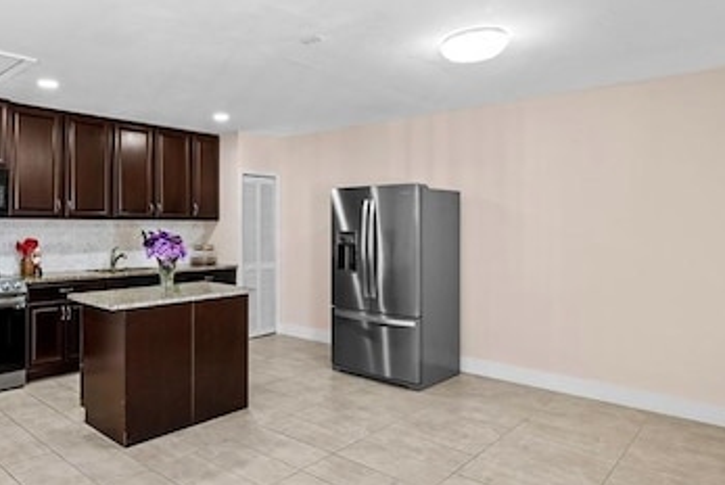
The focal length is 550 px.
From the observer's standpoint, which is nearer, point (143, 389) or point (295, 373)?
point (143, 389)

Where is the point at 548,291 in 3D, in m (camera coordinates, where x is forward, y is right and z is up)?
(5.08, 1.48, -0.40)

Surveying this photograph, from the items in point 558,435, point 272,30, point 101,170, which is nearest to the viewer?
point 272,30

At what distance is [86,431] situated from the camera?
342 cm

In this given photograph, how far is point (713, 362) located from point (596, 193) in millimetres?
1398

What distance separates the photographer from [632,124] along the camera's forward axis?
15.3ft

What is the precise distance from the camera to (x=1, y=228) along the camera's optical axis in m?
4.53

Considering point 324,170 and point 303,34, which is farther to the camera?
point 324,170

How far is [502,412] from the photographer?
14.4 ft

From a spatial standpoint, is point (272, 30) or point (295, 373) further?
point (295, 373)

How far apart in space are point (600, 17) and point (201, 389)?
324 centimetres

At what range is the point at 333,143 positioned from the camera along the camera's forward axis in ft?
20.8

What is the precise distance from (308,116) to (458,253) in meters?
1.95

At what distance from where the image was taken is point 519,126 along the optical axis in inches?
203

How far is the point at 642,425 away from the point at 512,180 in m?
2.08

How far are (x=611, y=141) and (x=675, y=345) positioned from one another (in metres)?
1.57

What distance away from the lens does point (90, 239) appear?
536 centimetres

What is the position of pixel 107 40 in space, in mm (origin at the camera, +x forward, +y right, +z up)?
(2984, -1507, 1195)

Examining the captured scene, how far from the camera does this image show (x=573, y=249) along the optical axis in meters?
4.95

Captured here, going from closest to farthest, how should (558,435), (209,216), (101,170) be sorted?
(558,435)
(101,170)
(209,216)

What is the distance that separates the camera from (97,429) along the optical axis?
3421mm

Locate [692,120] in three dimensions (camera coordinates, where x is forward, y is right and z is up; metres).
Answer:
(4.47, 2.25, 0.88)

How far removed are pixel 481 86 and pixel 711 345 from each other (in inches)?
95.4
